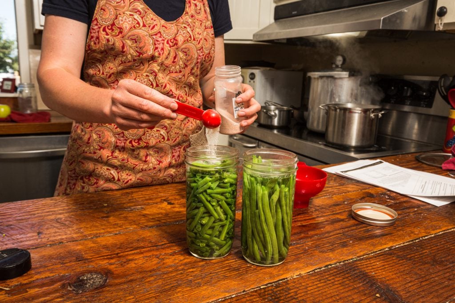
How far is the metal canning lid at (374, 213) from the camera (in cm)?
83.1
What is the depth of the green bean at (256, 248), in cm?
60.3
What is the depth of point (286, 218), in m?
0.58
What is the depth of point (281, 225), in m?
0.59
